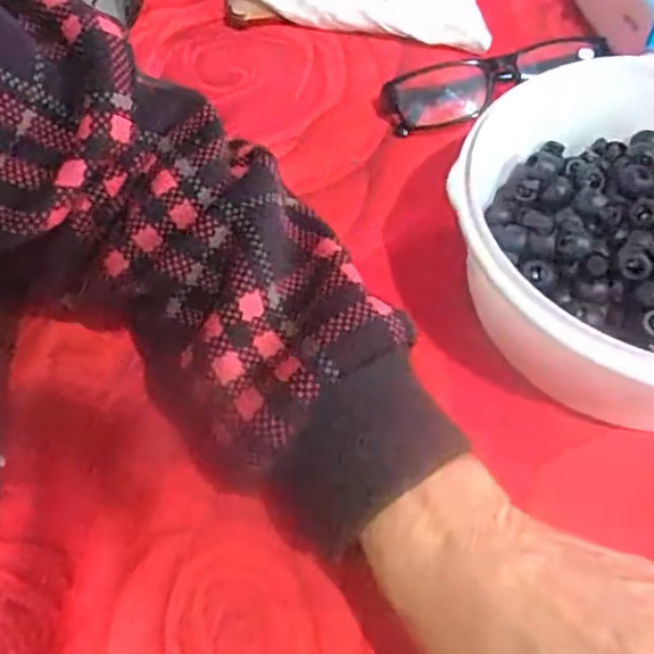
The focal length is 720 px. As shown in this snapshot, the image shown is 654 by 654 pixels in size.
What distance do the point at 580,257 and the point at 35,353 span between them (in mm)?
254

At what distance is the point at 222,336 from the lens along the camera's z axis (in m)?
0.241

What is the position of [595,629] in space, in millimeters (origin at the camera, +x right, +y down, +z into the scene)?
(72, 78, 213)

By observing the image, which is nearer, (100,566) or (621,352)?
(621,352)

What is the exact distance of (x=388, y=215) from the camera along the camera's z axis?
386mm

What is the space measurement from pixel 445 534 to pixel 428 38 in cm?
32.0

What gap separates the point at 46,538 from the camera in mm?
300

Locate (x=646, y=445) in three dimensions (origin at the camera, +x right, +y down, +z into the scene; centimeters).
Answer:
(13.1, 4.4, 31.1)

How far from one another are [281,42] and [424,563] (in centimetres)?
34.4

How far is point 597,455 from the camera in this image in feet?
1.028

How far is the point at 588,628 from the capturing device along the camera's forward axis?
0.213 metres

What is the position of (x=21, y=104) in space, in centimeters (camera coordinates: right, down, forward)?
(-9.8, -7.2, 21.7)

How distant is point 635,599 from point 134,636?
17.1cm

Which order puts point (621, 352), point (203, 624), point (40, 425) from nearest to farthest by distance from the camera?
1. point (621, 352)
2. point (203, 624)
3. point (40, 425)

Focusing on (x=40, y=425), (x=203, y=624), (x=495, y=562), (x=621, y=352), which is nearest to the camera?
(x=495, y=562)

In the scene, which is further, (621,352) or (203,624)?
(203,624)

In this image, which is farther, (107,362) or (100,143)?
(107,362)

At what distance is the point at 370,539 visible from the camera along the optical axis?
231 millimetres

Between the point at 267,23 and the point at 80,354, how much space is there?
0.839 feet

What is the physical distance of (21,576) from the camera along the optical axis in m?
0.292

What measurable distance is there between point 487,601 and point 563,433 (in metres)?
0.120

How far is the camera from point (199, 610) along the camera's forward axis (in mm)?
289

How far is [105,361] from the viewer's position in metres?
0.338
